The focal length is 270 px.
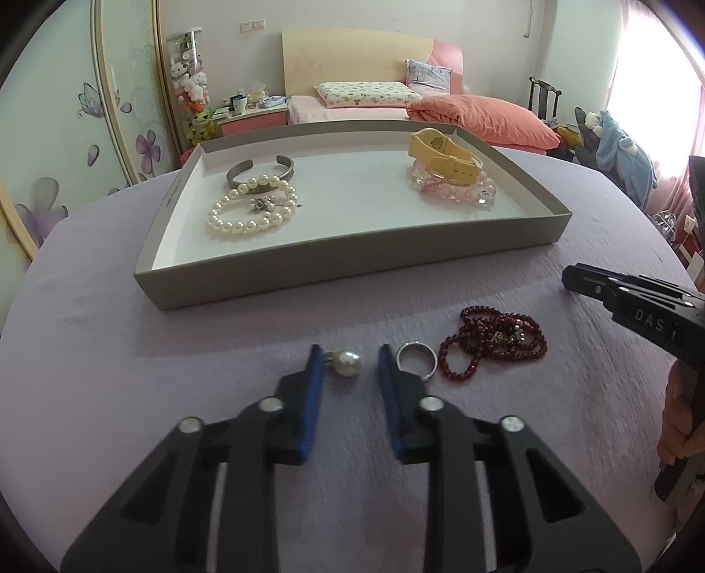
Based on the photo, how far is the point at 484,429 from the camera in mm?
69

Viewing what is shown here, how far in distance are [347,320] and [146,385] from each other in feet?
0.40

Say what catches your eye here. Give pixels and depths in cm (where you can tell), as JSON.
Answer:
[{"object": "bed", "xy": [485, 115], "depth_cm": 91.7}, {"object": "white pearl pendant", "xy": [346, 362], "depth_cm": 12.1}, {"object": "pearl bracelet", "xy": [251, 212]}, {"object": "shallow grey tray", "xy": [353, 269], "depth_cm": 15.6}, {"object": "silver ring", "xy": [417, 359]}, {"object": "dark red bead strand", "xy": [498, 344]}]

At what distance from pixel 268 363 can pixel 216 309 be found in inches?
1.92

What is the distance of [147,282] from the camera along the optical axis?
0.393 feet

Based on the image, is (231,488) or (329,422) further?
(329,422)

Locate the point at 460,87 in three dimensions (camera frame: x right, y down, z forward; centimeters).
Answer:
(94.7, -173.8, 173.8)

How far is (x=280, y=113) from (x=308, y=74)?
0.42 m

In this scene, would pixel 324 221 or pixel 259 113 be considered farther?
pixel 259 113

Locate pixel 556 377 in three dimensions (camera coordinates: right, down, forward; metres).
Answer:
(0.122, 0.053, 0.121)

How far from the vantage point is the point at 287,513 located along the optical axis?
81 mm

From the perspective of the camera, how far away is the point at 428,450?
65mm

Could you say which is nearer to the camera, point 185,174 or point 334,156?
point 185,174

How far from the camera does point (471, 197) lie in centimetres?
21.7

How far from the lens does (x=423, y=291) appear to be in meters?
0.16

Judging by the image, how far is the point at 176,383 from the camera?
0.376 feet

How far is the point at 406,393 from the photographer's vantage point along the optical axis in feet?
0.28

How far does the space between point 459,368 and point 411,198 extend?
0.15 m
